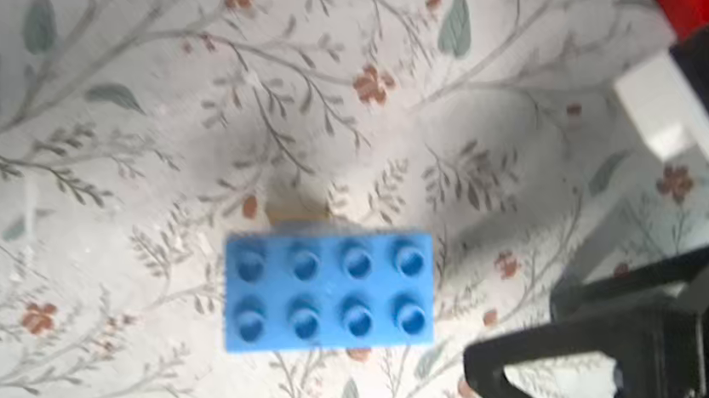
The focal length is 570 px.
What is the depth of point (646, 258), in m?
0.29
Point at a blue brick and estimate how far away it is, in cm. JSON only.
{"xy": [311, 290], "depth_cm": 16.8}
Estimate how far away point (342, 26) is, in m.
0.28
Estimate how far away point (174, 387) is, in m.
0.26
